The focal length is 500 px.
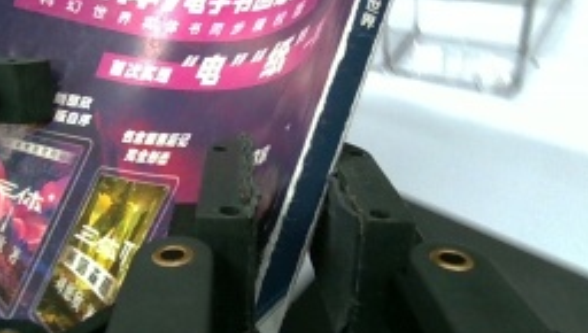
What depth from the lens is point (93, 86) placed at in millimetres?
179

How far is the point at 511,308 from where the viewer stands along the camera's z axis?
0.066m

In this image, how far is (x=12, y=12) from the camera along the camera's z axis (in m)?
0.181

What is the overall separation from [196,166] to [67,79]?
6.0 cm

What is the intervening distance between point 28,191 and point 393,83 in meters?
0.230

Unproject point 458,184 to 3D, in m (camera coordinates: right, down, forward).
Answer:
(0.082, 0.009, 0.263)

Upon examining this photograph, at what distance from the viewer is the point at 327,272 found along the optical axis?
0.302ft

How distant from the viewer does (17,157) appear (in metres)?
0.181

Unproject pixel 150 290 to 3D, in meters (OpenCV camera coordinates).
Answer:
(-0.019, 0.016, 0.064)

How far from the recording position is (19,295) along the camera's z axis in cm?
18.0

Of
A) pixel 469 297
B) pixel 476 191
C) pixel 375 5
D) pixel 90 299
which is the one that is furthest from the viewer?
pixel 476 191

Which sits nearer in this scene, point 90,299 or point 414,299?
point 414,299

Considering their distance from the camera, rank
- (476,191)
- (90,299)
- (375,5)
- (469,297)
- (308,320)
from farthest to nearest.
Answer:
(476,191) → (308,320) → (90,299) → (375,5) → (469,297)

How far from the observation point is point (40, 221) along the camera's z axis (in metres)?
0.180

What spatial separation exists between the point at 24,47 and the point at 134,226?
81 mm

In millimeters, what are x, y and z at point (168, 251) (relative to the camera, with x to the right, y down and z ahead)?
(-19, 13, 73)

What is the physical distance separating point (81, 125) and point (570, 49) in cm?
29.0

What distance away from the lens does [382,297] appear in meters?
0.081

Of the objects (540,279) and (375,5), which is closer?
(375,5)

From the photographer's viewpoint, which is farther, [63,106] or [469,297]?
[63,106]

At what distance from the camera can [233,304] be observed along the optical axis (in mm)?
78

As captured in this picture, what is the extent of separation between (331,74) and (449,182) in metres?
0.190

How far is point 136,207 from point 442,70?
8.87 inches
